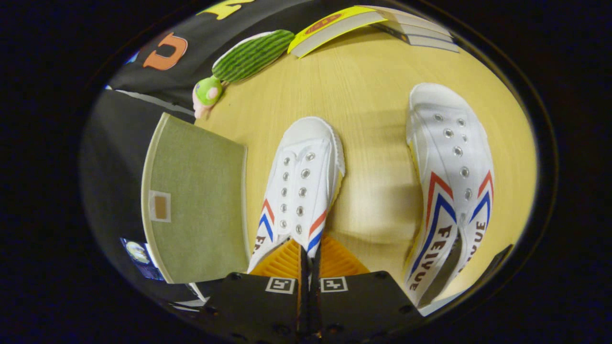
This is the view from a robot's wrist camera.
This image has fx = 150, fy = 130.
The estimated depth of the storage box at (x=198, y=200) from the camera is 16.8 cm.
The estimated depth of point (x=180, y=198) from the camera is 14.2 cm.
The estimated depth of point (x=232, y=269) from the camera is 17.9 cm.
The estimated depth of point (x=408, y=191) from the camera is 12.7 cm.
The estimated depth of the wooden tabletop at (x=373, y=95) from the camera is 16.5 cm.
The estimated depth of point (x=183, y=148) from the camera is 15.7 cm.
